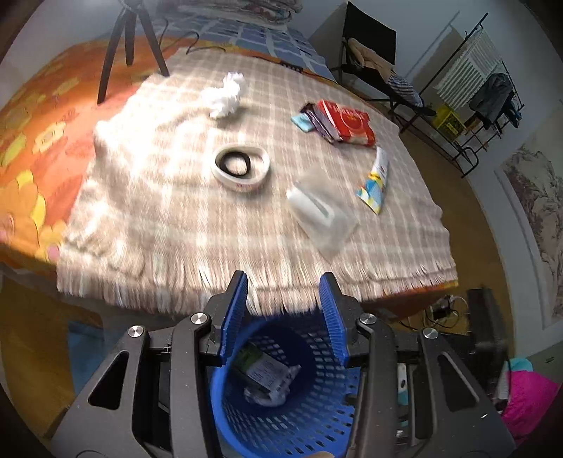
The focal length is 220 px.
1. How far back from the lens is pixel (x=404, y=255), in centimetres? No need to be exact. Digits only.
29
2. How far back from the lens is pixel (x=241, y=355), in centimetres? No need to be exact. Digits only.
36
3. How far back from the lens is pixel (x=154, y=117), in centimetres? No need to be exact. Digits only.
21
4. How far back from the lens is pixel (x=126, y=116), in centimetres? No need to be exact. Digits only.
20
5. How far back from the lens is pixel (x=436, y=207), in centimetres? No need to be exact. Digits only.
41
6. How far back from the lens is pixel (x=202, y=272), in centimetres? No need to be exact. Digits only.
17
